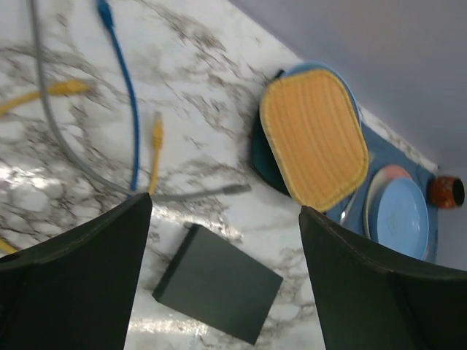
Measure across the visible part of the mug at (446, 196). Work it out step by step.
Real size ≈ 7.6 cm
Endpoints: (446, 176), (446, 208)
Size in the image = 208 - 176 = 32 px
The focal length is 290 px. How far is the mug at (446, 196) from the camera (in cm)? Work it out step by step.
Distance from the camera = focal length * real size / size in the image = 290 * 7.6 / 32 = 68.9 cm
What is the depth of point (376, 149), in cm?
59.3
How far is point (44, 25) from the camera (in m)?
0.29
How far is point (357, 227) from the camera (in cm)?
53.7
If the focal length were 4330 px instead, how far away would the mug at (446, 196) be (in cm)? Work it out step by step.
Distance from the camera = focal length * real size / size in the image = 4330 * 7.6 / 32 = 1028.4 cm
